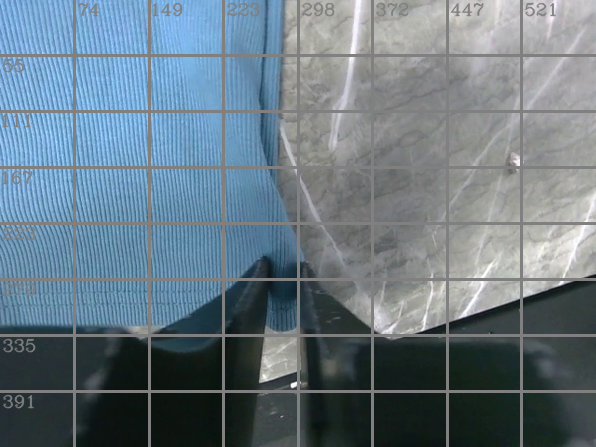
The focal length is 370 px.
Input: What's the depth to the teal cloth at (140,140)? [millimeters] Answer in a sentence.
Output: I'd say 133 mm.
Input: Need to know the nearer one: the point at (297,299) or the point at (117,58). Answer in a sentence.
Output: The point at (117,58) is in front.
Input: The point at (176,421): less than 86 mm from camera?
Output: Yes.
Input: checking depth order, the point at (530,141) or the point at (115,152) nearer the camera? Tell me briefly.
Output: Going with the point at (115,152).
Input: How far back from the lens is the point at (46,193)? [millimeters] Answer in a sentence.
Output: The camera is 135 mm from the point at (46,193).
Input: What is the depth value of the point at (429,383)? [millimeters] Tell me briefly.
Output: 31 mm from the camera.
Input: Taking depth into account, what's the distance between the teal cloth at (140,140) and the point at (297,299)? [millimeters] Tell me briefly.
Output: Estimated: 85 mm.
